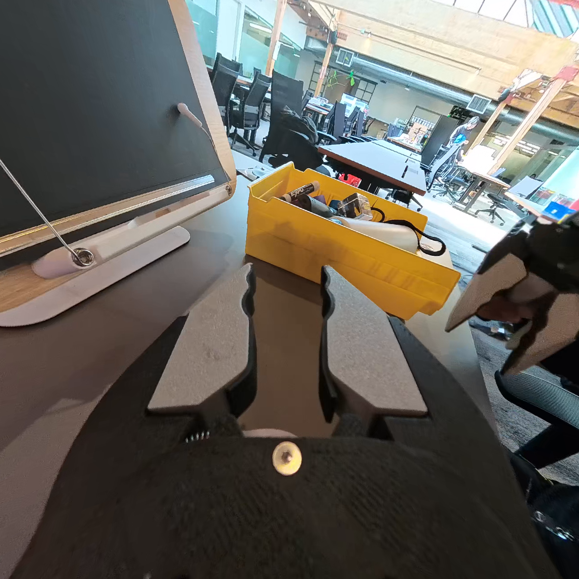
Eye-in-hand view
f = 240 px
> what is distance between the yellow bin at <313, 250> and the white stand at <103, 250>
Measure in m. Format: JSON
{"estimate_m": 0.230}
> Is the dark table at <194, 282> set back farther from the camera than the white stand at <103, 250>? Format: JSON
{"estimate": true}
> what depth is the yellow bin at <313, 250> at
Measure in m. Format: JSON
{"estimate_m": 0.327}
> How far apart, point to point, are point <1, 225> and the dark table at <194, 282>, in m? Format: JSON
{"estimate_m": 0.171}
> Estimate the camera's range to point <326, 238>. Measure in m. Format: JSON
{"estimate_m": 0.310}
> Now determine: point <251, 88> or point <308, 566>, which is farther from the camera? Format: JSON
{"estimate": "point <251, 88>"}
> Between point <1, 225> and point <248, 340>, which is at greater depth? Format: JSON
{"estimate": "point <1, 225>"}
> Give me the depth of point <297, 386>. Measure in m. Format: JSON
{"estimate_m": 0.229}
